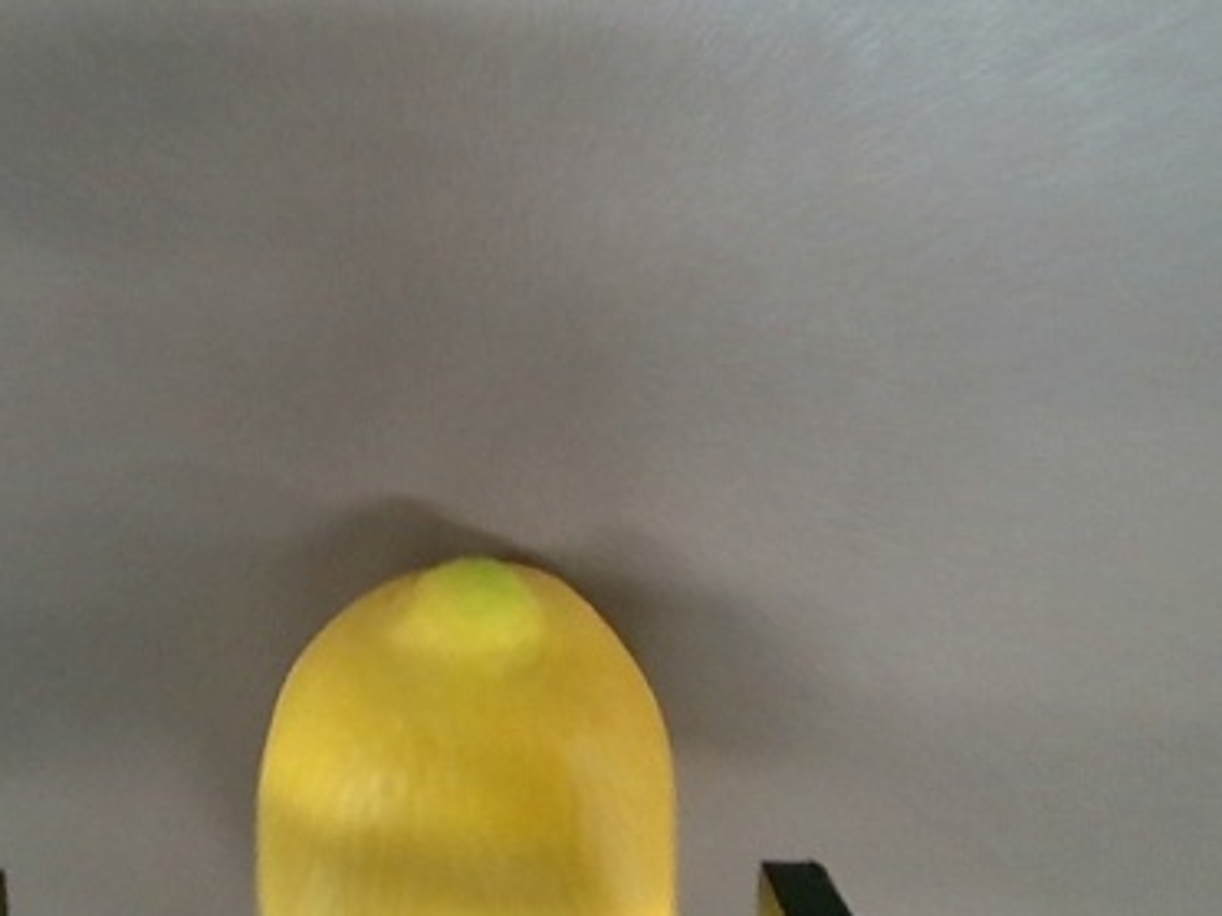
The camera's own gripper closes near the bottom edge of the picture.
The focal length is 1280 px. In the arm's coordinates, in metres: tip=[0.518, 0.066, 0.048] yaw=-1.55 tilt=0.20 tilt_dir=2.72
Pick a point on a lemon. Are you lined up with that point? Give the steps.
Lemon: pixel (464, 799)
Where the gripper would land: (386, 880)
Error right in the picture ≈ 0.010 m
Error up in the picture ≈ 0.011 m
Picture right, in the arm's axes = (cos(yaw), sin(yaw)) = (cos(-1.55), sin(-1.55)) = (0.021, -1.000)
Picture up, in the arm's axes = (-sin(yaw), cos(yaw)) = (1.000, 0.021)
Move = error right × picture right + error up × picture up = 0.010 × (0.021, -1.000) + 0.011 × (1.000, 0.021) = (0.011, -0.010) m
New position = tip + move = (0.518, 0.066) + (0.011, -0.010) = (0.529, 0.056) m
Length of the move = √(0.011² + (-0.010)²) = 0.015 m
Lined up (within 0.02 m)? 0.015 < 0.02, so yes
